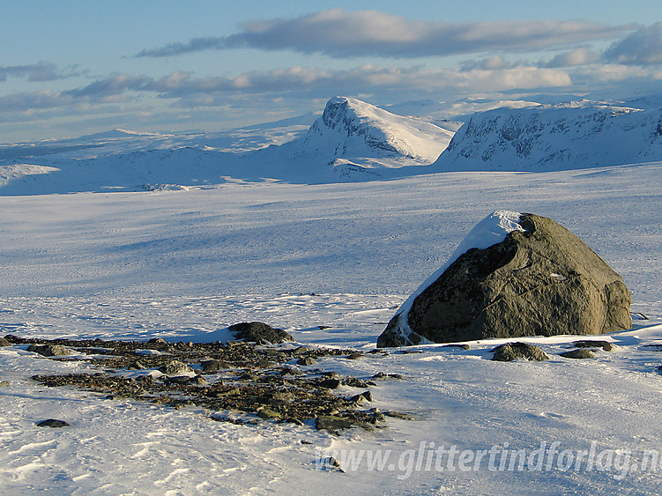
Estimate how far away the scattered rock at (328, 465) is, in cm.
470.3
